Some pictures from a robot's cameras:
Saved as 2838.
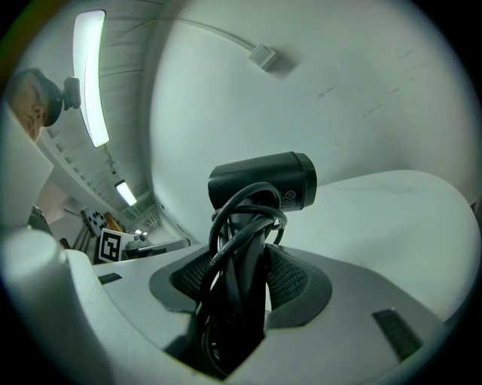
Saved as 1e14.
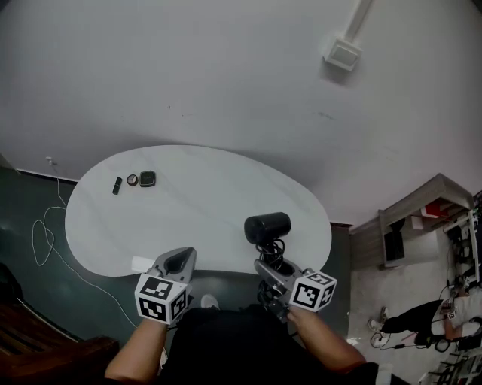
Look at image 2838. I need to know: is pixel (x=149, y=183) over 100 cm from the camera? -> Yes.
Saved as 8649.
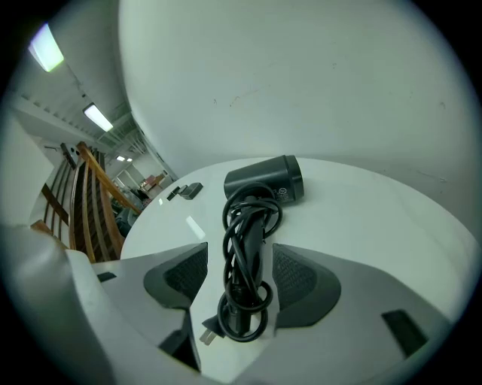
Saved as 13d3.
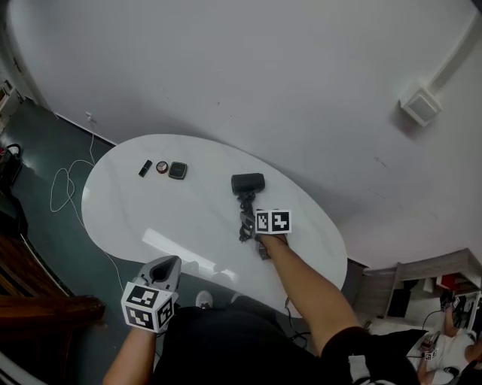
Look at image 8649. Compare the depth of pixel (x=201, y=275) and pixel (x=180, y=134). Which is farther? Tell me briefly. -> Pixel (x=180, y=134), by depth.
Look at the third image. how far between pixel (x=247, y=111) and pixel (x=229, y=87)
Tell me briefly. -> About 8.3 cm, straight-line.
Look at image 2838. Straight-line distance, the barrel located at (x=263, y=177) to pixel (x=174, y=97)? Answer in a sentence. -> The distance is about 100.0 cm.
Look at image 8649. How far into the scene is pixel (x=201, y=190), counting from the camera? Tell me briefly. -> Roughly 37.3 cm from the viewpoint.
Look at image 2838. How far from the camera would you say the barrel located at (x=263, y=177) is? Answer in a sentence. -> Its depth is about 12.3 cm.
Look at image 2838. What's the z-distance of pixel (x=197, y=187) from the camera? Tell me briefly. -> Somewhere near 114.8 cm.
